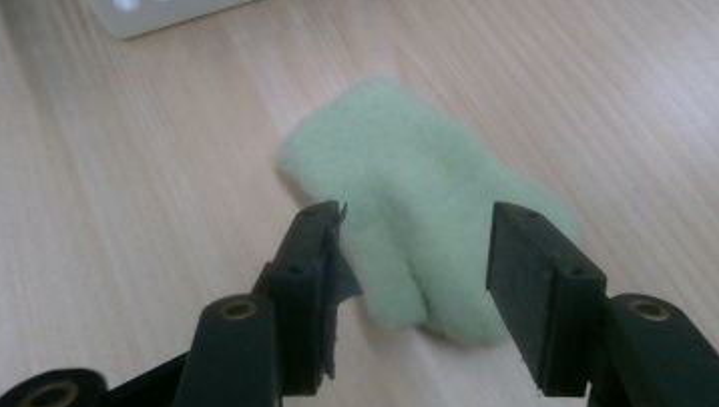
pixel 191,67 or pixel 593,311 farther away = Pixel 191,67.
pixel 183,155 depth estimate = 18.7 cm.
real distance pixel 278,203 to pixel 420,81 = 8.9 cm.
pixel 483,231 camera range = 17.3 cm.
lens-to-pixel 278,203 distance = 18.1 cm.
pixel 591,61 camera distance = 21.5 cm.
